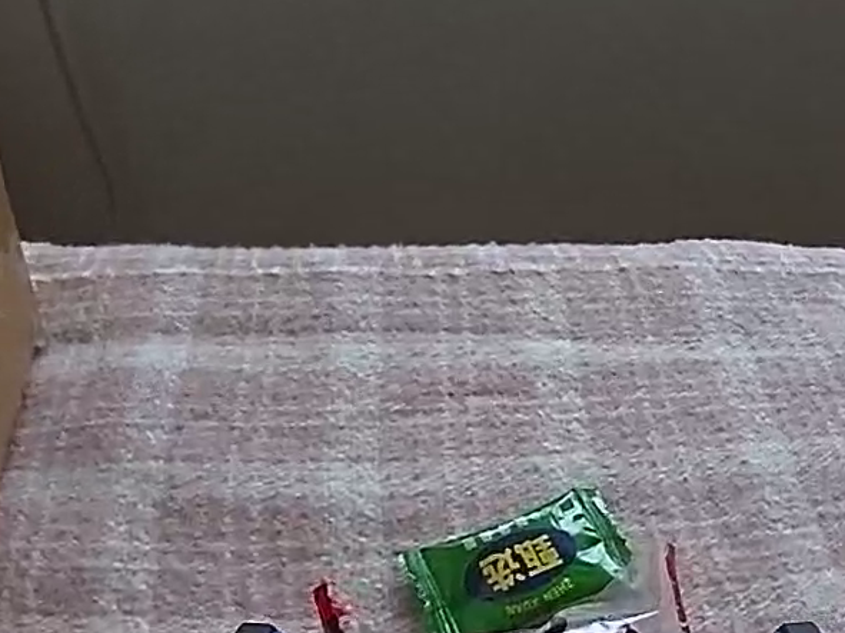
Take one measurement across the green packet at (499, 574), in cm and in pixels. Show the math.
Physical size ≈ 4.5 cm
Edges: (417, 605), (620, 531)
Size in the image = √((620 − 417)² + (605 − 531)²) = 216 px
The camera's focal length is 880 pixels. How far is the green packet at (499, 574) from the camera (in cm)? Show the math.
Depth = focal length × physical size ÷ size in the image = 880 × 4.5 ÷ 216 = 18.3 cm
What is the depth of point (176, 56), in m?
0.56
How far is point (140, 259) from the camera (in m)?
0.23
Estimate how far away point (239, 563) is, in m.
0.17
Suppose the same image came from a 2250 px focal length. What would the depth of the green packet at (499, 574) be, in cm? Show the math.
Depth = focal length × physical size ÷ size in the image = 2250 × 4.5 ÷ 216 = 46.9 cm
